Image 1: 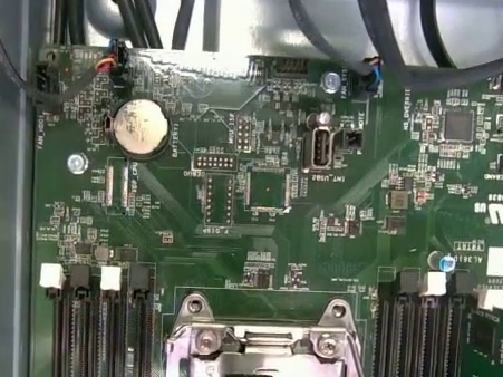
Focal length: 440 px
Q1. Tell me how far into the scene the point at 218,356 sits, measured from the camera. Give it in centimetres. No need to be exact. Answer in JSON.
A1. {"estimate_cm": 16}

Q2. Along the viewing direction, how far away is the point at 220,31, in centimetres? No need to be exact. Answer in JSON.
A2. {"estimate_cm": 19}

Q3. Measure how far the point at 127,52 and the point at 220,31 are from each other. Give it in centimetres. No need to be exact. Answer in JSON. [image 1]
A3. {"estimate_cm": 4}

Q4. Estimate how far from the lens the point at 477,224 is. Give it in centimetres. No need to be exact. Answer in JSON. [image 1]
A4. {"estimate_cm": 18}

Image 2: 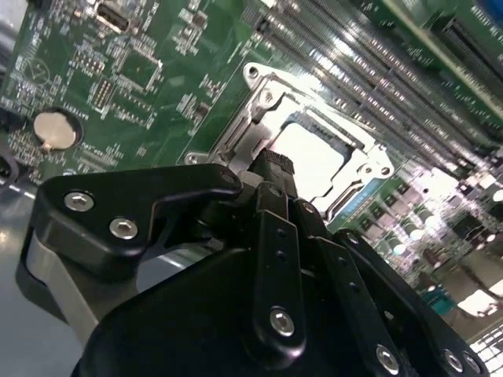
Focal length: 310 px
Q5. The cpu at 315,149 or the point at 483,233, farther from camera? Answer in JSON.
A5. {"estimate": "point at 483,233"}

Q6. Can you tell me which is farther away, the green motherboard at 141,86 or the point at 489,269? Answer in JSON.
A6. {"estimate": "point at 489,269"}

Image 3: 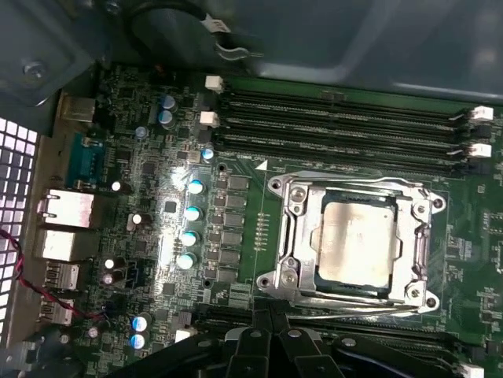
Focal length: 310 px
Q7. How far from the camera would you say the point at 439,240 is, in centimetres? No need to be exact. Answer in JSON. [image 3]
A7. {"estimate_cm": 18}

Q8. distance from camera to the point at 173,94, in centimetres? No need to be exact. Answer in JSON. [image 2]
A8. {"estimate_cm": 16}

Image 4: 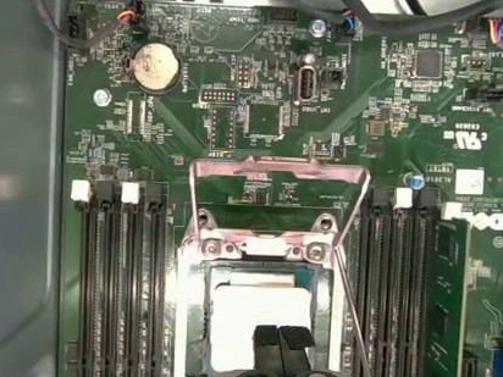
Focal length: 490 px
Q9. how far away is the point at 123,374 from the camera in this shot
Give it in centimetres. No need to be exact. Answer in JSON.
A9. {"estimate_cm": 23}

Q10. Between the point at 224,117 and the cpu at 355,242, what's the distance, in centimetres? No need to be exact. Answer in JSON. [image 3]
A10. {"estimate_cm": 10}

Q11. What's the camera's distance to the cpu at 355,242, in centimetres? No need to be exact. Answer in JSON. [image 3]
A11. {"estimate_cm": 17}

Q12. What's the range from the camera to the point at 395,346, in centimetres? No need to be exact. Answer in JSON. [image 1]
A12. {"estimate_cm": 18}

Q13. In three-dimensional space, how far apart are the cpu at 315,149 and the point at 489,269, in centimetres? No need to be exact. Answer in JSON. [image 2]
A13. {"estimate_cm": 15}

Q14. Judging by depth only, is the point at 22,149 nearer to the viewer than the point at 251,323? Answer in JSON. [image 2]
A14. {"estimate": false}

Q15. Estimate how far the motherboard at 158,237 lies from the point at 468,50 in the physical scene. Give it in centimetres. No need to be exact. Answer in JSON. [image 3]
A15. {"estimate_cm": 18}

